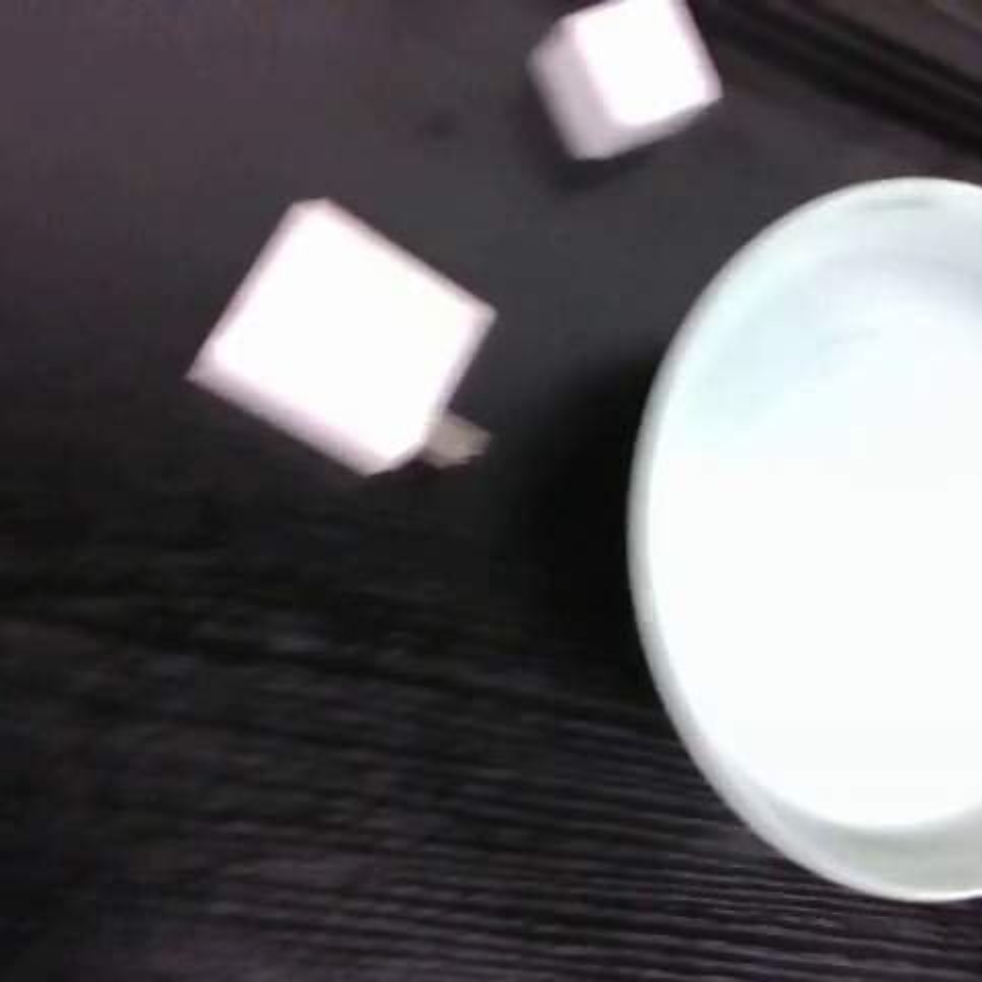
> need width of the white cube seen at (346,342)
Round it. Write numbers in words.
six centimetres
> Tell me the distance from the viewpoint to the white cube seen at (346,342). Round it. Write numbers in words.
thirty-two centimetres
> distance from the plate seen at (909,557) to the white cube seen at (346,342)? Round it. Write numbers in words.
sixteen centimetres
